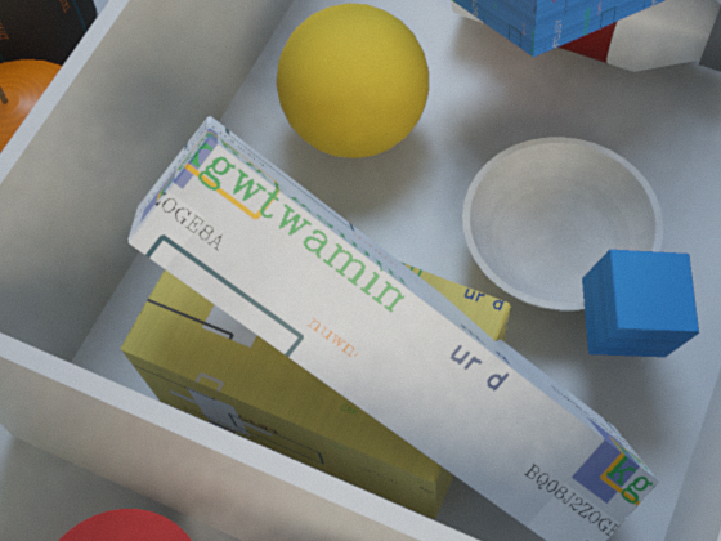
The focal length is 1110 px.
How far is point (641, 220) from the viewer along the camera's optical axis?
465 mm

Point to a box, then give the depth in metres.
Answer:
(388,341), 0.353 metres

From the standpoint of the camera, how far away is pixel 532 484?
0.374 m

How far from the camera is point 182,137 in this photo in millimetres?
485

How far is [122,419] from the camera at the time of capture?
0.338 metres

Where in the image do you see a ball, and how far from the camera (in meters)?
(353, 80), 0.451 meters

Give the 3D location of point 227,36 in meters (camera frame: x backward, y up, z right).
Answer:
(-0.491, 0.104, -0.059)

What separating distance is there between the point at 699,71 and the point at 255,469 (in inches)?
12.43

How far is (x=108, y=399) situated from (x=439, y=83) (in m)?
0.257

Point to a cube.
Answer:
(639,303)

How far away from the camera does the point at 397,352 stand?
35.4cm

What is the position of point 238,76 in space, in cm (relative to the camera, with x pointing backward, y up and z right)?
(-52.0, 9.1, -5.7)

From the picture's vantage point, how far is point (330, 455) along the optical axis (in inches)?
15.87

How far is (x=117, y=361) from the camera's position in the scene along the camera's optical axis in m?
0.462

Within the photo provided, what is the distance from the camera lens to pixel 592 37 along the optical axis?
1.620 ft
